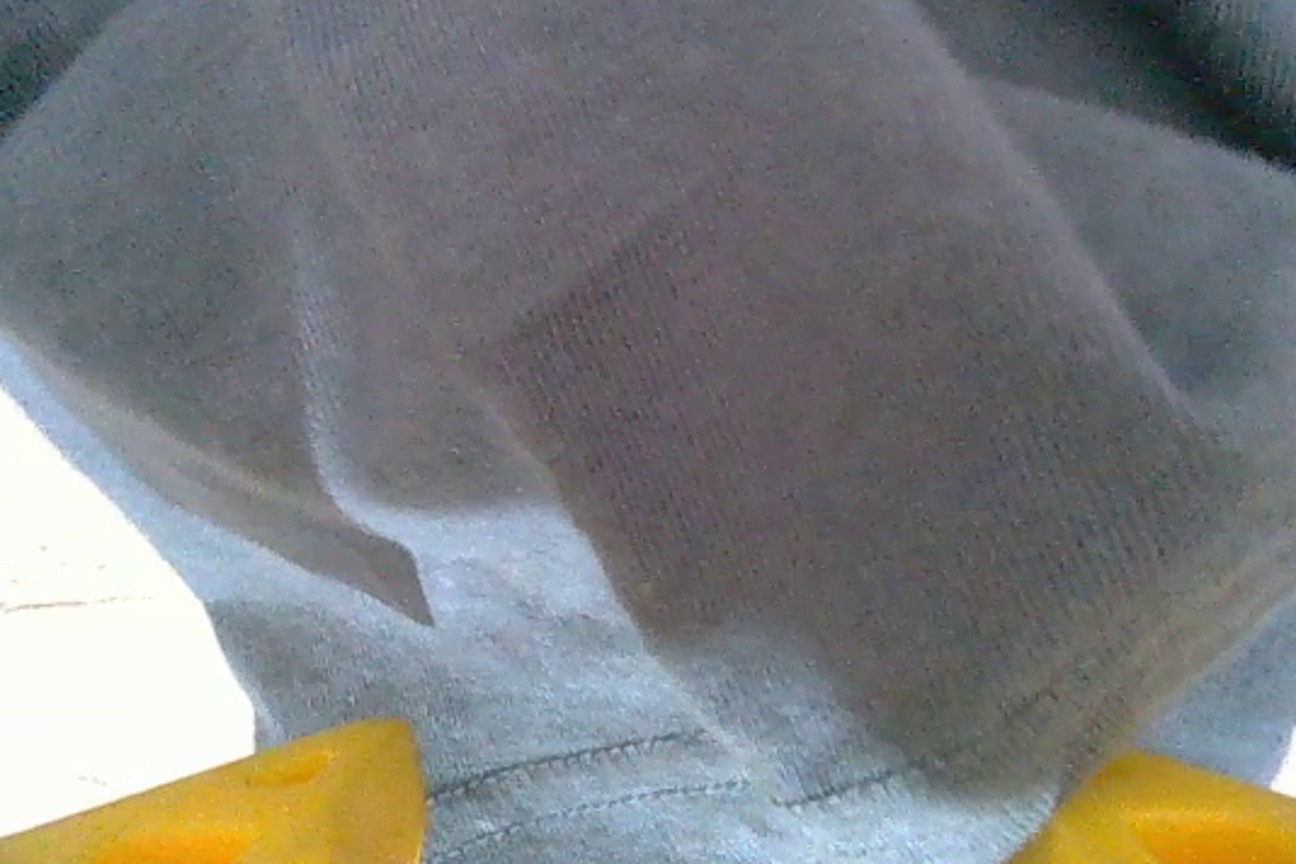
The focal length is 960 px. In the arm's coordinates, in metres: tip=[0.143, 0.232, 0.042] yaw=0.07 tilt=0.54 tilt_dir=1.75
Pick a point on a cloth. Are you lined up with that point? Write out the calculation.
Cloth: at (794, 309)
Spot straight below the gripper: (687, 750)
Gap right in the image ≈ 0.010 m
Gap up in the image ≈ 0.041 m
Image right, in the arm's axes = (cos(yaw), sin(yaw)) = (cos(0.07), sin(0.07)) = (0.998, 0.070)
Image up, in the arm's axes = (-sin(yaw), cos(yaw)) = (-0.070, 0.998)
Move = gap right · image right + gap up · image up = 0.010 · (0.998, 0.070) + 0.041 · (-0.070, 0.998) = (0.007, 0.042) m
Goal = tip + move = (0.143, 0.232) + (0.007, 0.042) = (0.150, 0.274) m
Distance to move = √(0.007² + 0.042²) = 0.043 m
Lined up (within 0.02 m)? 0.043 ≥ 0.02, so no
